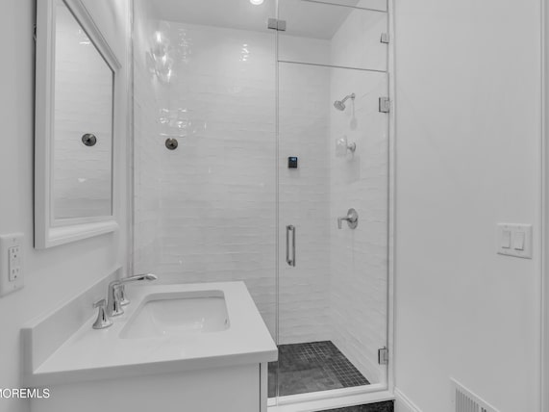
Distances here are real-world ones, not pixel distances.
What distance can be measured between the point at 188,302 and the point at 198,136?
1.08m

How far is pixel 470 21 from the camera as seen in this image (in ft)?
4.32

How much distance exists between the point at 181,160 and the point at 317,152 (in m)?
0.91

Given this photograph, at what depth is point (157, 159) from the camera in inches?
75.7

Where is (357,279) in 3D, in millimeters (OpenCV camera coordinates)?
(546, 488, 2048)

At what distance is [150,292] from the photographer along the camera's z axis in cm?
148

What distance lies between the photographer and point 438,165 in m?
1.49

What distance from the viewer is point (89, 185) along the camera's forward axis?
3.75ft

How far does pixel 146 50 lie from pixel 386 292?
212cm

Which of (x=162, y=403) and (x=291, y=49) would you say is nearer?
(x=162, y=403)

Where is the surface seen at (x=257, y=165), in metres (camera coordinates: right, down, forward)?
(-0.12, -0.28, 2.04)

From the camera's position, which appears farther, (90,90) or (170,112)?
(170,112)

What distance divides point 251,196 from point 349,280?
2.86 feet

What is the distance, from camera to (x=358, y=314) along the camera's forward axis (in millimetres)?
2030

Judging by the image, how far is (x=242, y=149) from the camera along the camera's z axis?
2061 mm

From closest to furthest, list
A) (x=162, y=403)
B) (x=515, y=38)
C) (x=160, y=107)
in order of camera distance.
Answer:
(x=162, y=403)
(x=515, y=38)
(x=160, y=107)

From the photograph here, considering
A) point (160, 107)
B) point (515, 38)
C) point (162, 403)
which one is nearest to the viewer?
point (162, 403)

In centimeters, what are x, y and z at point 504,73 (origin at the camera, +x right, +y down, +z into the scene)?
(86, -49, 117)

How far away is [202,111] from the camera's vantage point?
6.59ft

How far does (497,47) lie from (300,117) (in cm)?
108

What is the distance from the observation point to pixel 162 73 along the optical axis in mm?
1938

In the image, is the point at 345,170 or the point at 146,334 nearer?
the point at 146,334

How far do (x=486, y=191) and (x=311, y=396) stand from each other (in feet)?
4.49
